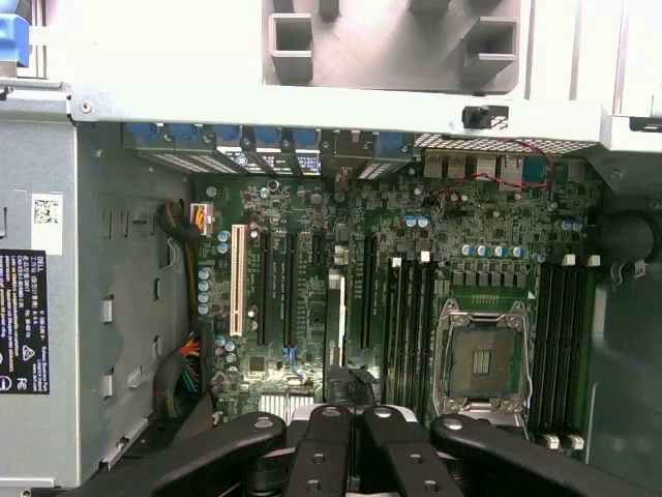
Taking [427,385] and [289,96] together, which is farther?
[427,385]

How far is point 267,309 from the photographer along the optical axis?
32.3 cm

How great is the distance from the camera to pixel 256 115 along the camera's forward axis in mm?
169

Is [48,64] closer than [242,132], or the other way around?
[242,132]

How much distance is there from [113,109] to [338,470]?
0.16 metres

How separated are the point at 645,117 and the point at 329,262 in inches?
8.37

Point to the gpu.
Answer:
[333, 322]

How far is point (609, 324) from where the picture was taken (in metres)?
0.32

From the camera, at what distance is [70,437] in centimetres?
18.2

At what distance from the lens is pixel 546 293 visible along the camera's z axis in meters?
0.33

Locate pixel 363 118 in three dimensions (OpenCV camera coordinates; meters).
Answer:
(0.014, -0.056, 0.170)

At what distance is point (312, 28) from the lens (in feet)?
1.06

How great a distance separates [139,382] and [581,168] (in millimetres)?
336

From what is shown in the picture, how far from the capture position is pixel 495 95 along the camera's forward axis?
1.099 ft

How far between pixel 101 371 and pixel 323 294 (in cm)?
16.8

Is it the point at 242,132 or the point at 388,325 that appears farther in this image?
the point at 388,325

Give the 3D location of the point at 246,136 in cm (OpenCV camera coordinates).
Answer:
(-4.3, -6.0, 20.8)

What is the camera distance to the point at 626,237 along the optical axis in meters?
0.30
